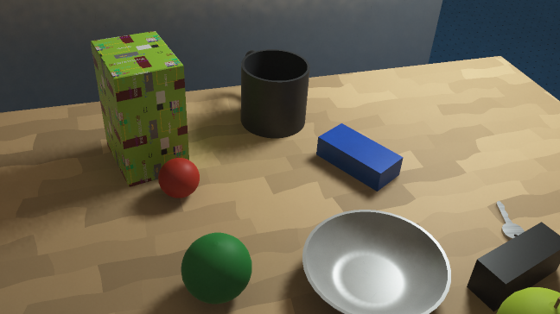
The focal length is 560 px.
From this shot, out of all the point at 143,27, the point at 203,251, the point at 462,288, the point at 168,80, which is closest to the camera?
the point at 203,251

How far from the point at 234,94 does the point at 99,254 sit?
0.972 ft

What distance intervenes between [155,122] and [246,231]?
13.7cm

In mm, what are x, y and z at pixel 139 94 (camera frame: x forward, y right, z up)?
(522, -128, 58)

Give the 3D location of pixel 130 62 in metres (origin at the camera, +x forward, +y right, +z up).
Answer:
(0.524, -0.138, 0.087)

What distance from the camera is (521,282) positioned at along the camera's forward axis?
18.54 inches

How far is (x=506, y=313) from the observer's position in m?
0.412

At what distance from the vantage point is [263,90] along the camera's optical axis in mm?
620

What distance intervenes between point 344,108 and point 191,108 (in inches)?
7.61

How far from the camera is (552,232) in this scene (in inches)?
19.67

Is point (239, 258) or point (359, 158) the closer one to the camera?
point (239, 258)

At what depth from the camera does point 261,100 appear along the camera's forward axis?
0.629 m

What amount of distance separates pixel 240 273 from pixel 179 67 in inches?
8.00

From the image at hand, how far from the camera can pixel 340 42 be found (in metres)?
0.998

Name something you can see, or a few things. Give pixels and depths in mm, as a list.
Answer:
- ball (179, 178): 543 mm
- block (359, 156): 596 mm
- box (141, 103): 529 mm

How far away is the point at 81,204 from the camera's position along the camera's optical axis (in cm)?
55.6

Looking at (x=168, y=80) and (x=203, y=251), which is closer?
(x=203, y=251)

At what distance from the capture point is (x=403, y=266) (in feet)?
1.649
